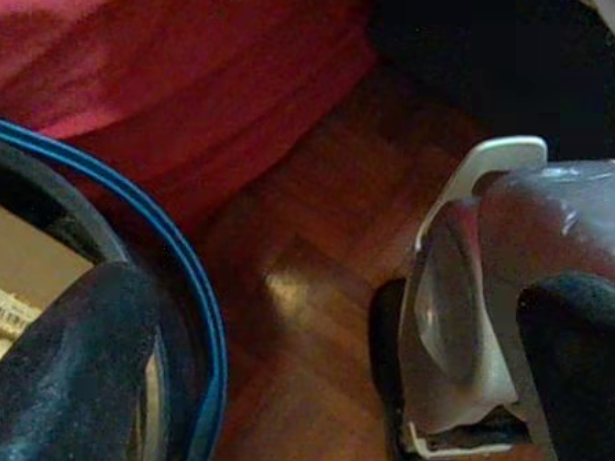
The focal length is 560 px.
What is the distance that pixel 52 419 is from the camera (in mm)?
61

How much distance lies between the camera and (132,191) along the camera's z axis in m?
0.328

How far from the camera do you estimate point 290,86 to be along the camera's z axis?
0.470 meters

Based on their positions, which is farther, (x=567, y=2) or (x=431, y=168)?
(x=431, y=168)

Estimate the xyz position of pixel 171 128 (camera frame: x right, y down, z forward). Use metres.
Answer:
(-0.095, -0.070, 0.388)

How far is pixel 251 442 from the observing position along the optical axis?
0.537 m

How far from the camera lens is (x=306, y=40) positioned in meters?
0.445

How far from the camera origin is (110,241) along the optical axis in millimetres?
268

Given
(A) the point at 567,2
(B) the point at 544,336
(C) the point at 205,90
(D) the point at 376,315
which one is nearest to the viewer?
(B) the point at 544,336

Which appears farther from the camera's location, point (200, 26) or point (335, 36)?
point (335, 36)

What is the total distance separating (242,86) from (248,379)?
0.287 m

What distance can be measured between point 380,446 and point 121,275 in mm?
497

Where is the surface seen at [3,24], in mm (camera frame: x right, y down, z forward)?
(-133, -90, 245)

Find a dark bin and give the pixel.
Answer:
(180, 295)

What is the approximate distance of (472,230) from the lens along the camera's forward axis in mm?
230

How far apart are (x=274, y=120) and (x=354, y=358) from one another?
0.244m

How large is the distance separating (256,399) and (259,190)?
21.1 cm

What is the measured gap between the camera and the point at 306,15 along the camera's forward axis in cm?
42.3
